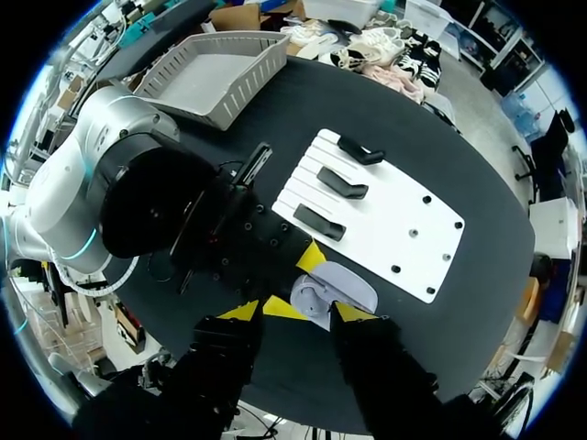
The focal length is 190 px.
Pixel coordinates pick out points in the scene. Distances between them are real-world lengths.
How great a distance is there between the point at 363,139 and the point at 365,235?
156 millimetres

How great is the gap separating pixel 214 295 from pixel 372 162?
318mm

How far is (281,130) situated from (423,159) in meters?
0.250

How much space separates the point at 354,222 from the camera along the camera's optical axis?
265 millimetres

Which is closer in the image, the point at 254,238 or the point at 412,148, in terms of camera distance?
the point at 254,238

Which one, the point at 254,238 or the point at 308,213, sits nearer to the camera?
the point at 254,238

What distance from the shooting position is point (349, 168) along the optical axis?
0.269 meters

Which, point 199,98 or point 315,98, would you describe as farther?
point 199,98

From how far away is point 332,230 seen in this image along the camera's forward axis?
0.793ft

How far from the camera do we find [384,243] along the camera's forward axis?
0.260m

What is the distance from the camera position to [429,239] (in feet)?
0.830

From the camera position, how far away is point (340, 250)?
266mm

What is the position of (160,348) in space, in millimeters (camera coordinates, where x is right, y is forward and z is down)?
(-1147, 1079, 991)

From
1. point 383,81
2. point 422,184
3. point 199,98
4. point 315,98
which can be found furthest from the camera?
point 383,81

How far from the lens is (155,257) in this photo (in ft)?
0.984

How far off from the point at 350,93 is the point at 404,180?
0.634ft

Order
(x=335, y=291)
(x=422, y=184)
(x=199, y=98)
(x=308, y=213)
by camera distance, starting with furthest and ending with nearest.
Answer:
1. (x=199, y=98)
2. (x=422, y=184)
3. (x=308, y=213)
4. (x=335, y=291)

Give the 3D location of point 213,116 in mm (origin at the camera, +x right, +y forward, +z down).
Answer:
(-130, 242, -176)

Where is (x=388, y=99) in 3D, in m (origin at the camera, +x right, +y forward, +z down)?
(0.175, 0.280, -0.253)

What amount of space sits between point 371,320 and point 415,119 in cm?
37.0

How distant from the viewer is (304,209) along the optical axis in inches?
9.69

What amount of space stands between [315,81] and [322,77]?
0.018 m

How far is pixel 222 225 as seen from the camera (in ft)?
0.411
